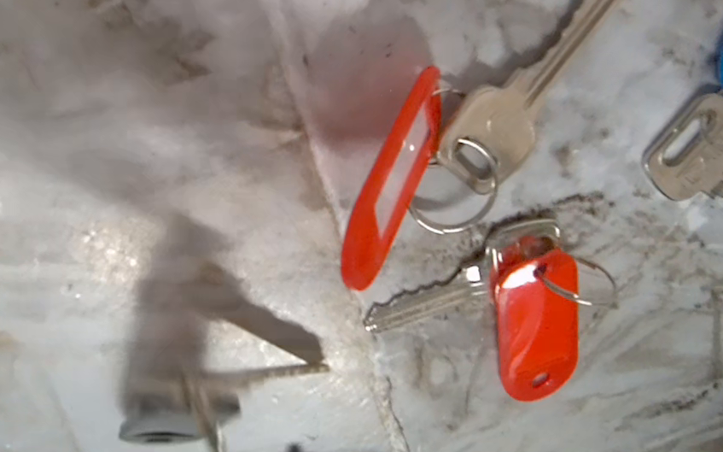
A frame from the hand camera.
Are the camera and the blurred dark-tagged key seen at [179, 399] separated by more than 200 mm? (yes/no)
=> no
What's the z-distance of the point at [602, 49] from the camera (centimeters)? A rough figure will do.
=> 14 cm
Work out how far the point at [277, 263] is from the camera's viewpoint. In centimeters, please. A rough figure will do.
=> 14 cm
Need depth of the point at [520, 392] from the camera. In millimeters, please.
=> 180 mm
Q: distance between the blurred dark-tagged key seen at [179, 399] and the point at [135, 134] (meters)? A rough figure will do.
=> 0.07 m
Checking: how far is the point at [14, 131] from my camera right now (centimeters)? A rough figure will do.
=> 10 cm
